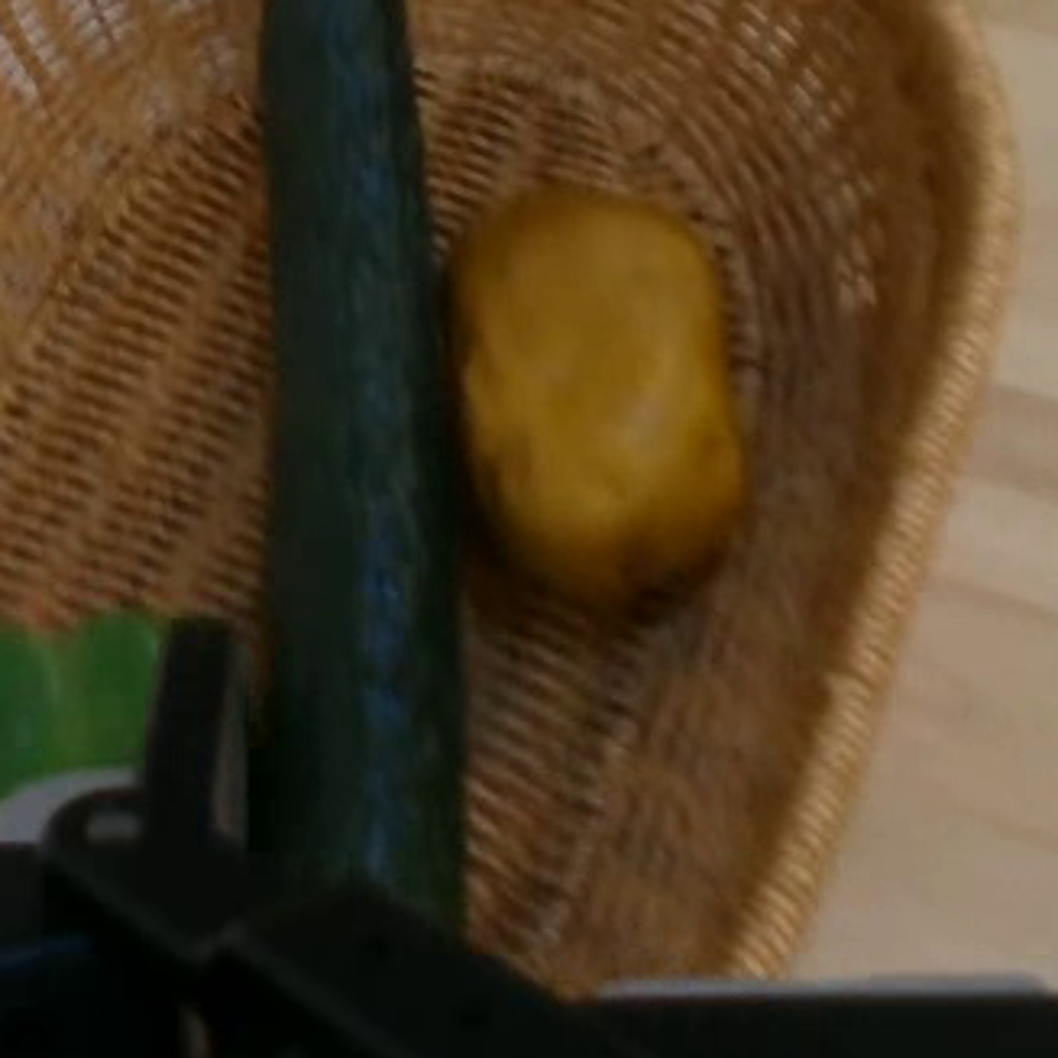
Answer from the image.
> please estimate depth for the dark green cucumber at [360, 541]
37.8 centimeters.
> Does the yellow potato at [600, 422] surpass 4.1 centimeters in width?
Yes.
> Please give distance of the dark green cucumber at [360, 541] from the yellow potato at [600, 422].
5.2 centimeters.
